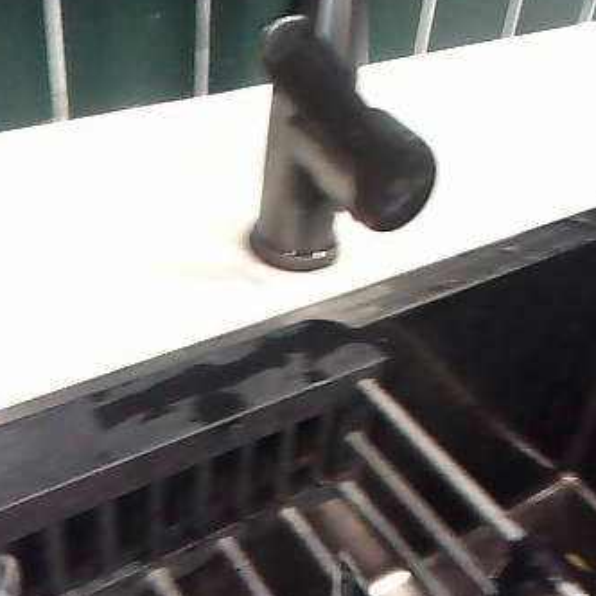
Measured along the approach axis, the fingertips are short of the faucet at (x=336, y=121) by 219 millimetres.
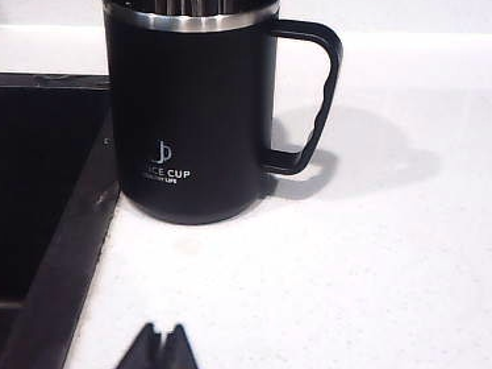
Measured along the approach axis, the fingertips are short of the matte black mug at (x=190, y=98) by 165 millimetres.
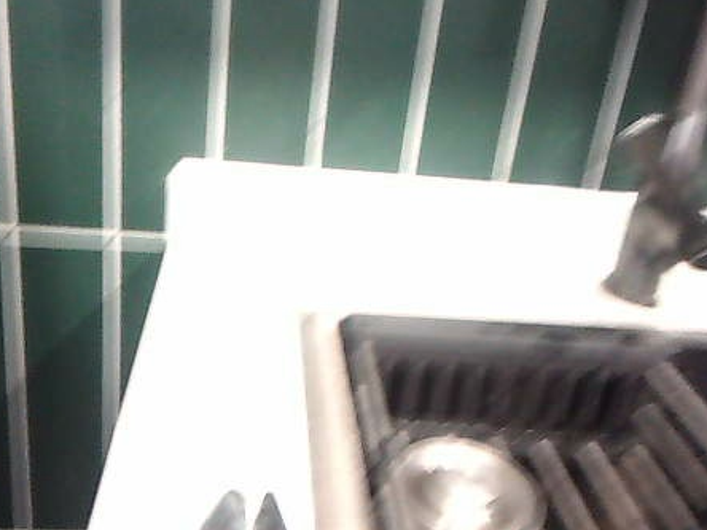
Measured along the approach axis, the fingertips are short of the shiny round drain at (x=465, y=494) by 215 millimetres.
